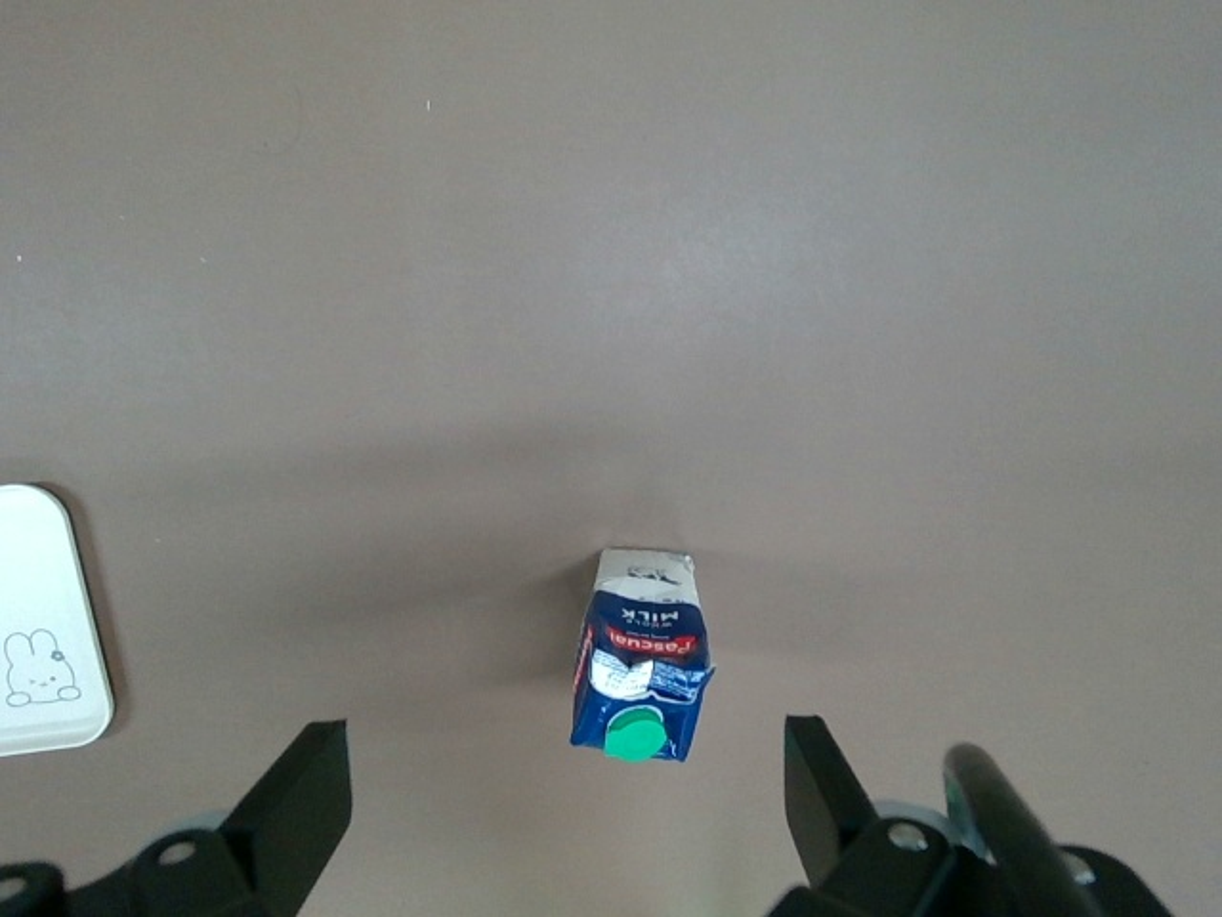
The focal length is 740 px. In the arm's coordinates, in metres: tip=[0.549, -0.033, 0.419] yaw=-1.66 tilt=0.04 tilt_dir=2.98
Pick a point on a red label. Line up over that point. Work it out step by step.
Red label: pixel (642, 644)
Going straight down, the gripper lands at: (597, 456)
Offset right in the picture ≈ 0.027 m
Offset up in the picture ≈ -0.085 m
Picture right, in the arm's axes = (cos(yaw), sin(yaw)) = (cos(-1.66), sin(-1.66)) = (-0.089, -0.996)
Picture up, in the arm's axes = (-sin(yaw), cos(yaw)) = (0.996, -0.089)
Move = offset right × picture right + offset up × picture up = 0.027 × (-0.089, -0.996) + (-0.085) × (0.996, -0.089) = (-0.087, -0.019) m
Target = tip + move = (0.549, -0.033) + (-0.087, -0.019) = (0.462, -0.052) m
Length of the move = √((-0.087)² + (-0.019)²) = 0.089 m
Lined up already (within 0.02 m)? 0.089 ≥ 0.02, so no
